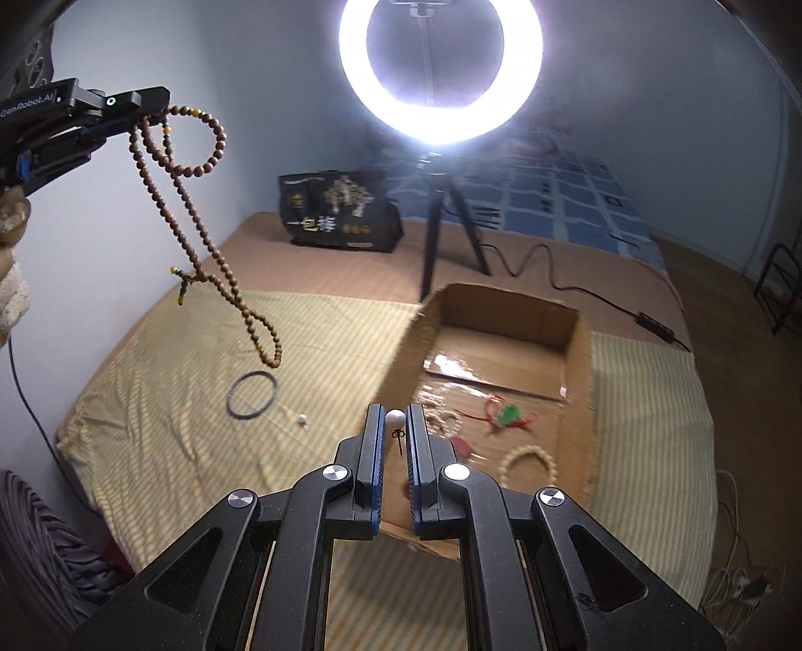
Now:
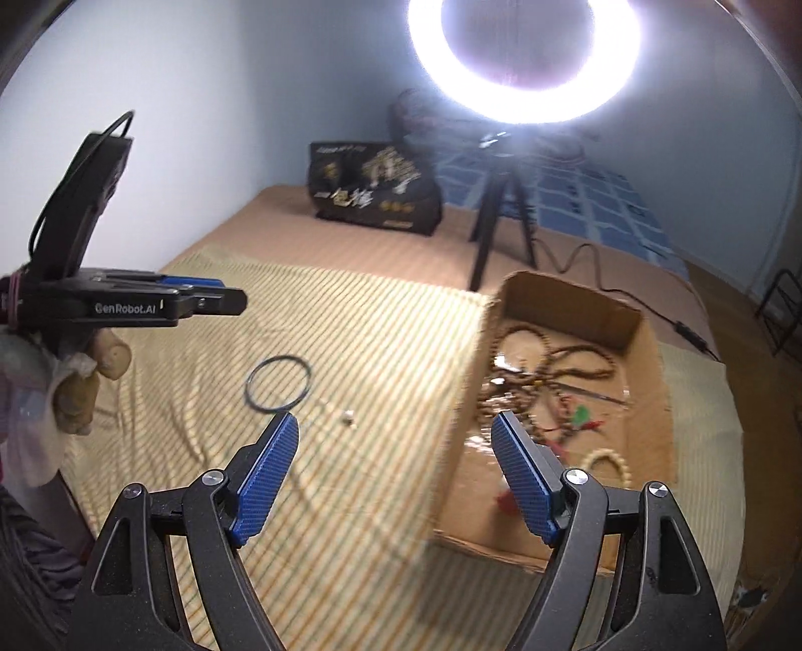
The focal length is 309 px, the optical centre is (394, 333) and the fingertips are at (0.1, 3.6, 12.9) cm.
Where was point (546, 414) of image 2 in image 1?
[473, 414]
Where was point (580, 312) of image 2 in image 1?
[515, 316]
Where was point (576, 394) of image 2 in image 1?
[506, 394]
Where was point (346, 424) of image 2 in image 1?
[301, 425]
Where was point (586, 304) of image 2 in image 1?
[520, 307]
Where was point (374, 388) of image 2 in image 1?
[324, 395]
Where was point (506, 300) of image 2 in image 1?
[439, 311]
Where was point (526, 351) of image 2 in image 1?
[462, 356]
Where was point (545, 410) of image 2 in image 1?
[473, 410]
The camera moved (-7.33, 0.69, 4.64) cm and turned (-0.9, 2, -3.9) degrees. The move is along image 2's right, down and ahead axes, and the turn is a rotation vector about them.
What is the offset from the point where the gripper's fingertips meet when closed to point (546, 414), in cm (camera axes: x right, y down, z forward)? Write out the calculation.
In image 1: (473, 414)
Lens distortion: too large to triangulate
Depth by eye ≈ 24.4 cm
Right of the camera ≈ 13.4 cm
Down from the camera ≈ 7.3 cm
From the fingertips = (right, down, depth) − fingertips = (13.4, 7.3, 24.4) − (0.1, 3.6, 12.9) = (13.3, 3.7, 11.5) cm
Would closing now pinch that exact spot? no
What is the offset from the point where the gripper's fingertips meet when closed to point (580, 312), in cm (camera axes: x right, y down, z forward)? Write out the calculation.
In image 1: (515, 316)
Lens distortion: too large to triangulate
Depth by eye ≈ 28.8 cm
Right of the camera ≈ 19.9 cm
Down from the camera ≈ -2.2 cm
From the fingertips = (right, down, depth) − fingertips = (19.9, -2.2, 28.8) − (0.1, 3.6, 12.9) = (19.8, -5.8, 15.9) cm
Would closing now pinch that exact spot? no
